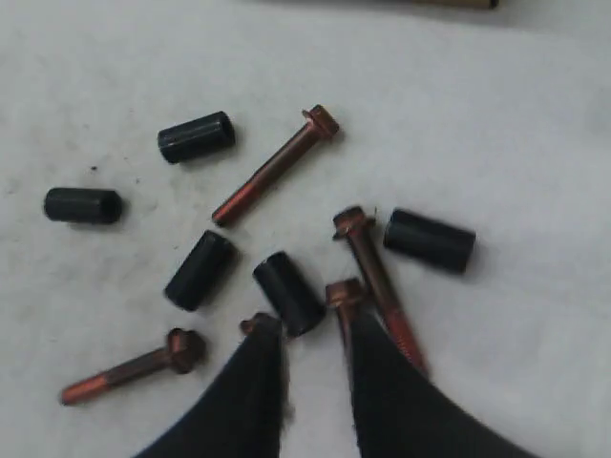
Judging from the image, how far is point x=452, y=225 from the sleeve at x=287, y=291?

7.5 cm.

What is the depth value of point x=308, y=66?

23.5 cm.

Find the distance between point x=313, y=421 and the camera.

20.0 cm.

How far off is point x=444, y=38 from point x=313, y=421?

18.0 cm.

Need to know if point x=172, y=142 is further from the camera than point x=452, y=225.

Yes.

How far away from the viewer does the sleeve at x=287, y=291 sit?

20.2 cm.

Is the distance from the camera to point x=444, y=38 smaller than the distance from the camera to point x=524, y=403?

No.

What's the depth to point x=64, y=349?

24.1 cm.

